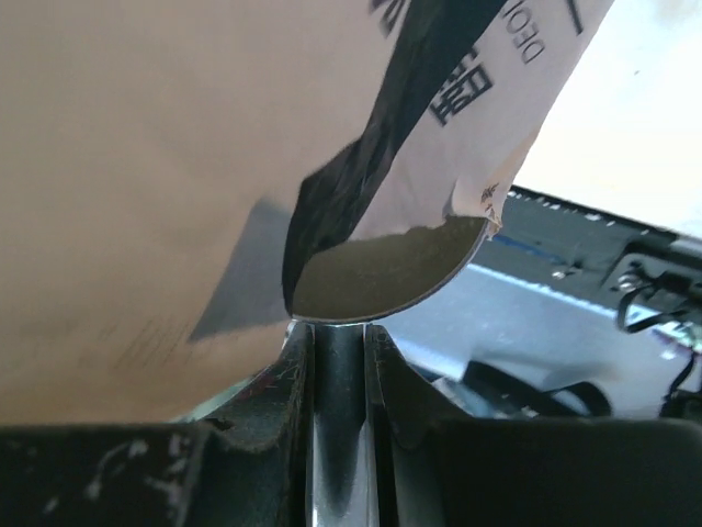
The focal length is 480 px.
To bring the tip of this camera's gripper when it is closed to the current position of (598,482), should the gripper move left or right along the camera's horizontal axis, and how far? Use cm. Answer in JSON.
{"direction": "right", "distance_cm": 1.7}

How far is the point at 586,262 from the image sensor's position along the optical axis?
34.4 cm

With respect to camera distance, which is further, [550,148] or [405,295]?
[550,148]

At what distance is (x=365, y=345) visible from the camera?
0.120m

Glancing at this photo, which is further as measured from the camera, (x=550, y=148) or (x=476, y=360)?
(x=476, y=360)

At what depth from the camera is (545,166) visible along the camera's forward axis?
0.941ft

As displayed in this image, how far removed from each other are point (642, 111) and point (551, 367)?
1.348ft

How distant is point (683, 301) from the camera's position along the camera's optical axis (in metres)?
0.325

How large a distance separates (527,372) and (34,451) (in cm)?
65.6

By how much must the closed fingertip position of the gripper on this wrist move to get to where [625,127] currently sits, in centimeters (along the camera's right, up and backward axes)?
(14.0, 9.0, -8.7)

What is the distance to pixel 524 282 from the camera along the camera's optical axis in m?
0.415

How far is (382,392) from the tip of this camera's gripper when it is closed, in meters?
0.060

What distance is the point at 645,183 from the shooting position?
26.2 cm

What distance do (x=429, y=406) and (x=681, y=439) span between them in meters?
0.051

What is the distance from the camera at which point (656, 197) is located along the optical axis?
0.875ft

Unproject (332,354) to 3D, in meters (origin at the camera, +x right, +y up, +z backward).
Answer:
(-0.005, -0.023, -0.123)

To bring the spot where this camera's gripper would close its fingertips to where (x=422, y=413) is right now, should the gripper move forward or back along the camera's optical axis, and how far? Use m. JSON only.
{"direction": "back", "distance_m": 0.072}

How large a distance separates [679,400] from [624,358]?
0.644ft

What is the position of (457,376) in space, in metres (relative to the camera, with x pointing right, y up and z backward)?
(0.171, -0.179, -0.751)

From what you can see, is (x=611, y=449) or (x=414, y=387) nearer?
(x=611, y=449)

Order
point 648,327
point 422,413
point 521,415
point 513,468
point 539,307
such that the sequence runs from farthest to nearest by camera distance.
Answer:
point 521,415 → point 539,307 → point 648,327 → point 422,413 → point 513,468

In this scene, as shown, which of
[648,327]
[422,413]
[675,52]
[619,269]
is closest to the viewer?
[422,413]

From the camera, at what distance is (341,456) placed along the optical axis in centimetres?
11.6

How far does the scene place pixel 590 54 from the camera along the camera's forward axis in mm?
211

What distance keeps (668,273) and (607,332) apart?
13.7 centimetres

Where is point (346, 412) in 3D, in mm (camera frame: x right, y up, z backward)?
(-1, -37, -118)
